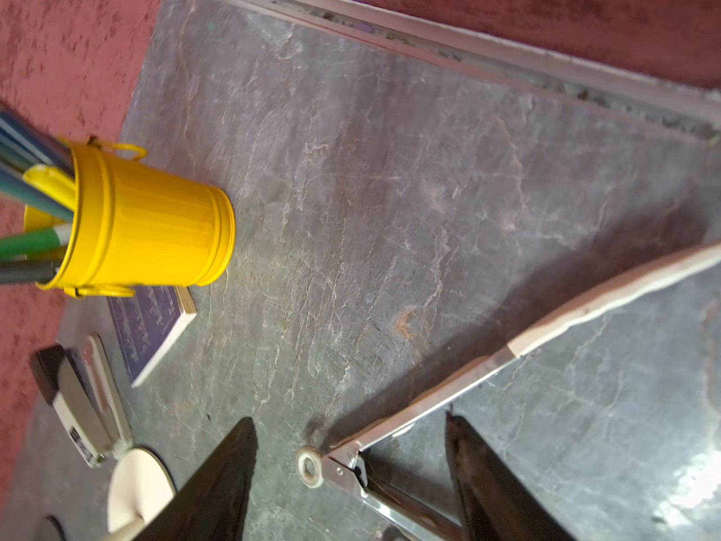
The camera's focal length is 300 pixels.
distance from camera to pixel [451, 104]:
7 inches.
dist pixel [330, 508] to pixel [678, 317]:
9 inches.
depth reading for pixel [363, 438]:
8 inches.
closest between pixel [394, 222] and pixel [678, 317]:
Pixel [678, 317].
